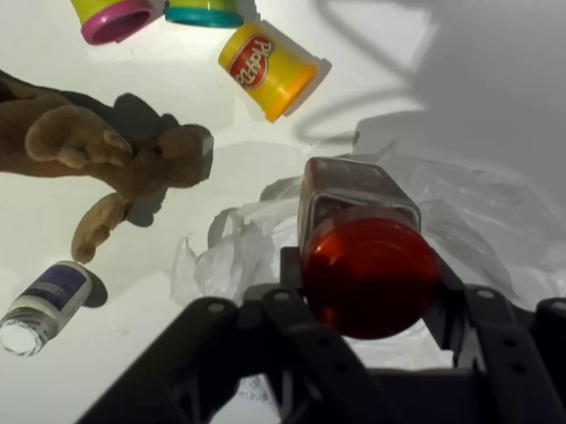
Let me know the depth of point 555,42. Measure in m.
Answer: It's about 0.299 metres away.
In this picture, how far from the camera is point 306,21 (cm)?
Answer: Estimated at 30.4 centimetres.
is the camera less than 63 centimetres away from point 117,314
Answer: Yep.
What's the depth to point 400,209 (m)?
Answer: About 0.157 metres from the camera.
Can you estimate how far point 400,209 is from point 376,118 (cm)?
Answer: They're about 19.0 centimetres apart.
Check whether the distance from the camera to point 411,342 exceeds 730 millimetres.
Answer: Nope.
